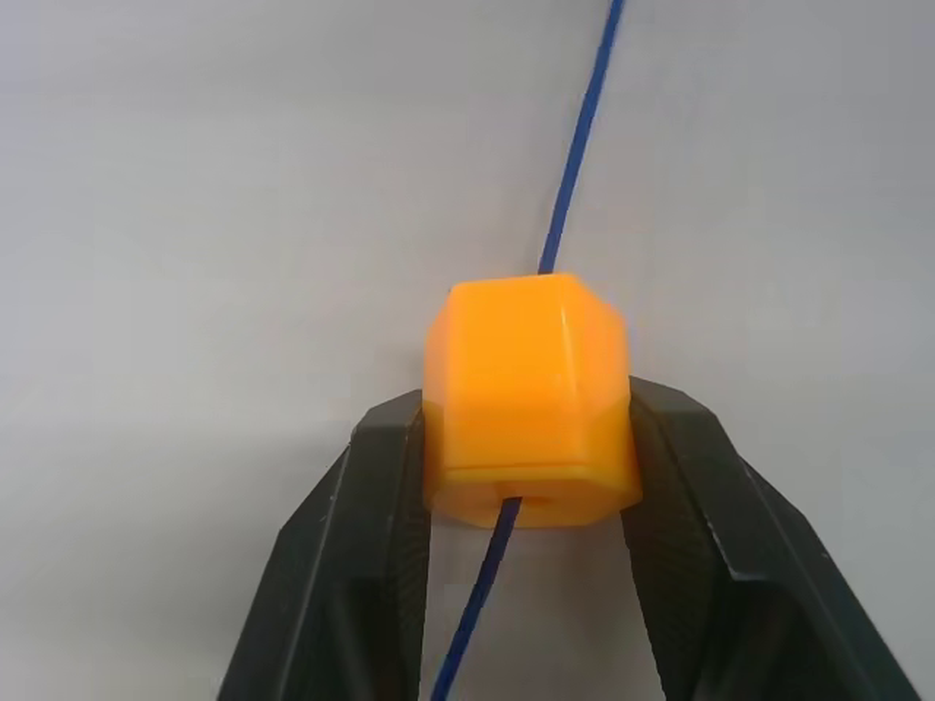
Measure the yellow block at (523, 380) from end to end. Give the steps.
Actual size ≈ 3.9 cm
Endpoints: (514, 278), (536, 528)
Size in pixels = √((536 − 514)² + (528 − 278)²) = 251 px
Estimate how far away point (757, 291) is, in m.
0.108
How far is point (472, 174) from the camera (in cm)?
12.0
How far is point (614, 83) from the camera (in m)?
0.124
